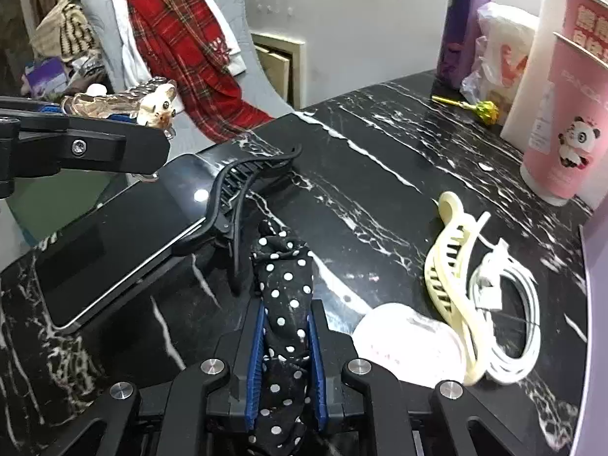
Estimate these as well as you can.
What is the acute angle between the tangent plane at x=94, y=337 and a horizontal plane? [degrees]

Roughly 0 degrees.

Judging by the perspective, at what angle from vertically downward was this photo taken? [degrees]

Roughly 40 degrees.

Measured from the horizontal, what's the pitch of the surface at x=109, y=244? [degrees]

Roughly 1 degree.

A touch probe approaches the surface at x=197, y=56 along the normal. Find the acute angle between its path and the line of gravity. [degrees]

Roughly 72 degrees.

